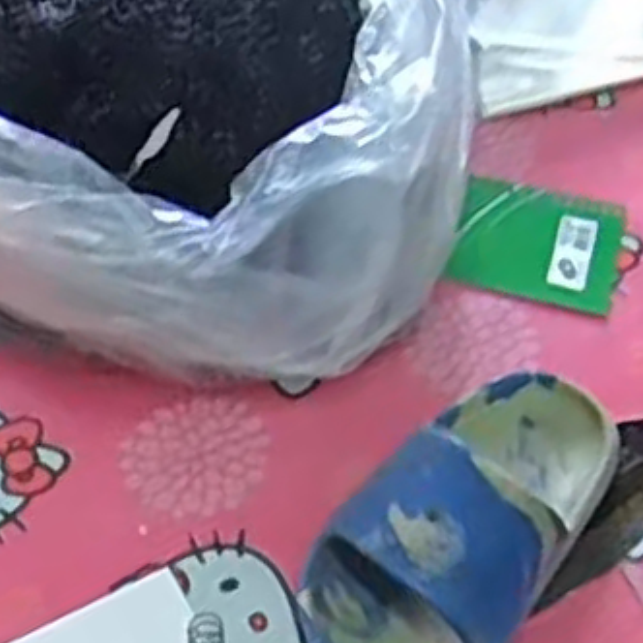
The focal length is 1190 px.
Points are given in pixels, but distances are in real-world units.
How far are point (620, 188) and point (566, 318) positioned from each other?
0.114 m

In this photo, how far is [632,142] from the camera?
0.706 m

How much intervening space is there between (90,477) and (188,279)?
0.357 ft

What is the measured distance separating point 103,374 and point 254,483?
0.306ft

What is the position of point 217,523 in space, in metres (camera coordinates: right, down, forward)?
(-0.045, 0.088, 0.522)

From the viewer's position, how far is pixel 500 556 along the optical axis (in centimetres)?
46.9

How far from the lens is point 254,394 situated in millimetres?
566

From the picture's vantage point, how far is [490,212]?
65.0 cm

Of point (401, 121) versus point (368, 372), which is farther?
point (368, 372)

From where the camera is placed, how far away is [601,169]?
27.15 inches

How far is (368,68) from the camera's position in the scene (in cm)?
56.0

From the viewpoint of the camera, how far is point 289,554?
51.5cm

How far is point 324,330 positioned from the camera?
0.537 m

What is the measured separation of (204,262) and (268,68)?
0.373ft

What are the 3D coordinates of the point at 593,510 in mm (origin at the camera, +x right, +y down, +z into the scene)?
(116, 81, 524)

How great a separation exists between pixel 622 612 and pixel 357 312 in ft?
0.550

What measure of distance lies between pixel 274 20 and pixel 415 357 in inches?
6.91

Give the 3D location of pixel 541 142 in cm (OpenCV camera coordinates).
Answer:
(12.6, -10.3, 69.7)

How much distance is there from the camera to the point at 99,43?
51.9cm

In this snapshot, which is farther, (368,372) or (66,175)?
(368,372)
